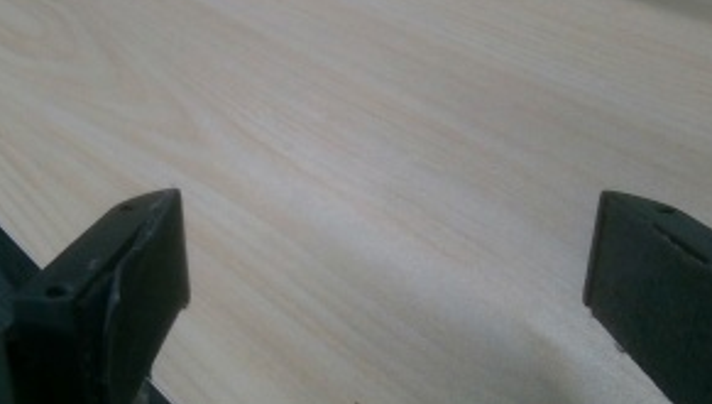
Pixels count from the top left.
[request] Between the spot at x=622, y=86 and the spot at x=615, y=292, which is further from where the shot was taken?
[reply] The spot at x=622, y=86 is further away.
[request] What's the distance to the spot at x=157, y=270 from the camera position? I need it in m.
[reply] Looks like 0.084 m.
[request] Which is farther out, the spot at x=18, y=42 or the spot at x=497, y=370?
[reply] The spot at x=18, y=42.
[request] Please compare the spot at x=537, y=184 and the spot at x=356, y=57 and say which is nearer to the camera.
[reply] The spot at x=537, y=184.
